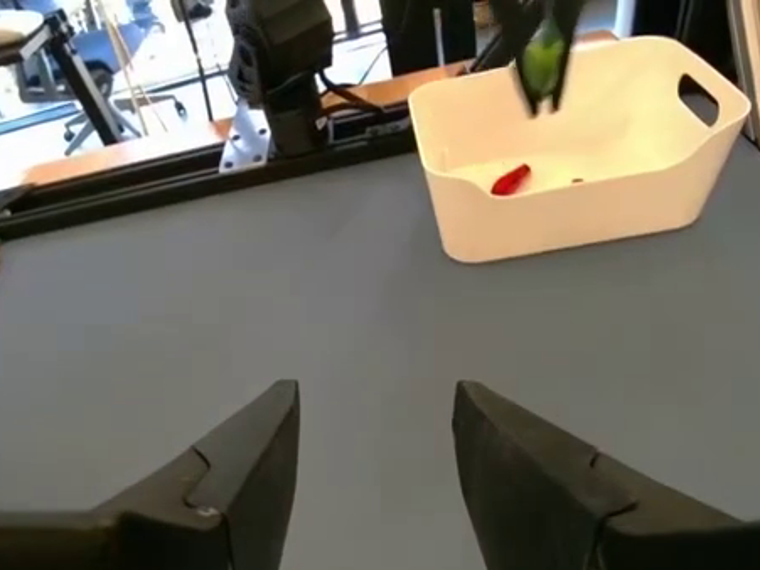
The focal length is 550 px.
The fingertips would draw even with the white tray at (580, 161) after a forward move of 14 inches.
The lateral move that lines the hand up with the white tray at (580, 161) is 7 inches right.
